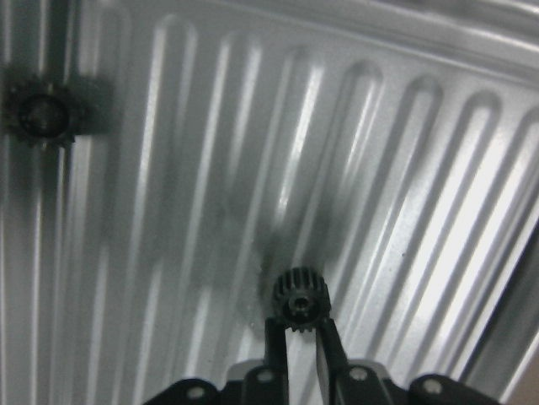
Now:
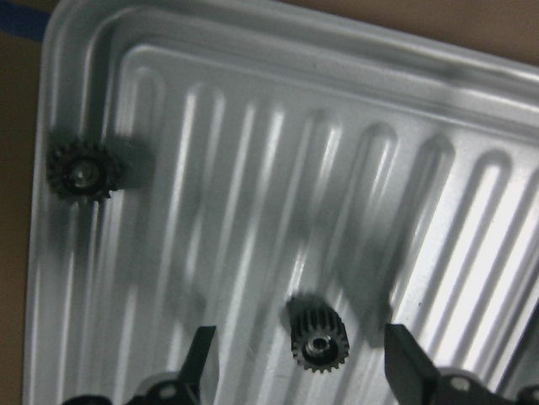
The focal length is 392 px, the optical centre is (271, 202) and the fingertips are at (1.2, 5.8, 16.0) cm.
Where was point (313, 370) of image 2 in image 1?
[293, 329]
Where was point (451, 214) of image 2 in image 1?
[438, 160]
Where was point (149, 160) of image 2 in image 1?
[116, 103]
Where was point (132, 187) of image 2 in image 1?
[99, 132]
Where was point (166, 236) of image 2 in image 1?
[138, 186]
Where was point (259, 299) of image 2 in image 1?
[239, 254]
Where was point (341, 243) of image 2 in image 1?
[323, 191]
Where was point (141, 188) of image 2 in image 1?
[110, 133]
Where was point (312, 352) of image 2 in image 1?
[293, 310]
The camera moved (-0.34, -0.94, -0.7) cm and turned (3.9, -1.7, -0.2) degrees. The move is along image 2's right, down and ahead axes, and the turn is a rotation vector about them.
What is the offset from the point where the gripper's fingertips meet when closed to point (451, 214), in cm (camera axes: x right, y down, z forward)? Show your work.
In image 1: (438, 160)
Lens distortion: small
Without the rotation = (438, 160) rotated by (-3.9, 1.7, 0.2) degrees = (451, 187)
Shift in y = 187 − 214 = -27 px
Pixels from centre = 187 − 202 = -15 px
Depth = (focal length × move down − pixels from centre × move ahead) ÷ shift = (392 × (-0.94) − (-15) × (-0.7)) ÷ (-27) = (-368.48 − 10.5) ÷ (-27) = -378.98 ÷ (-27) = 14.0 cm
Right of the camera = (x − centre x) × depth ÷ focal length = (451 − 271) × 14.0 ÷ 392 = 6.4 cm
Down from the camera = (y − centre y) × depth ÷ focal length = (214 − 202) × 14.0 ÷ 392 = 0.4 cm
From the fingertips = (right, down, depth) − fingertips = (6.4, 0.4, 14.0) − (1.2, 5.8, 16.0) = (5.2, -5.4, -2.0) cm
Between the fingers? no
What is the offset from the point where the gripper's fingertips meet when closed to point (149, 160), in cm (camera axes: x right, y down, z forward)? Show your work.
In image 1: (116, 103)
Lens distortion: small
Without the rotation = (116, 103) rotated by (-3.9, 1.7, 0.2) degrees = (132, 131)
Shift in y = 131 − 160 = -29 px
Pixels from centre = 131 − 202 = -71 px
Depth = (focal length × move down − pixels from centre × move ahead) ÷ shift = (392 × (-0.94) − (-71) × (-0.7)) ÷ (-29) = (-368.48 − 49.7) ÷ (-29) = -418.18 ÷ (-29) = 14.4 cm
Right of the camera = (x − centre x) × depth ÷ focal length = (149 − 271) × 14.4 ÷ 392 = -4.5 cm
Down from the camera = (y − centre y) × depth ÷ focal length = (160 − 202) × 14.4 ÷ 392 = -1.5 cm
From the fingertips = (right, down, depth) − fingertips = (-4.5, -1.5, 14.4) − (1.2, 5.8, 16.0) = (-5.7, -7.3, -1.6) cm
Between the fingers? no
